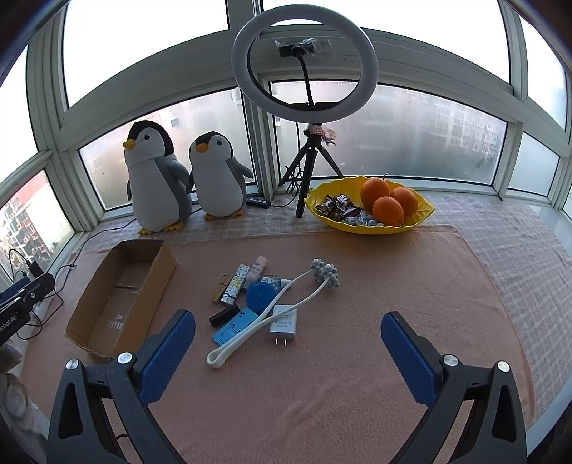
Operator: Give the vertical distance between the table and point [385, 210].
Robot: 5.3 centimeters.
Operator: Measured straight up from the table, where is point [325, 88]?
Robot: 28.4 centimeters.
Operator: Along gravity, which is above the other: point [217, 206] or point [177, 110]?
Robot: Point [177, 110].
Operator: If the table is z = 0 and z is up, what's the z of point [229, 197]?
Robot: 5.6 centimeters.
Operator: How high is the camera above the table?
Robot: 29.9 centimeters.
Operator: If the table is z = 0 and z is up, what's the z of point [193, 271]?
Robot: 0.0 centimeters.
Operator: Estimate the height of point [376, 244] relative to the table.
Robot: 0.0 centimeters.
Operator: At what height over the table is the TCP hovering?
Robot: 18.4 centimeters.
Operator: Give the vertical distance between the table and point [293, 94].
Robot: 26.8 centimeters.
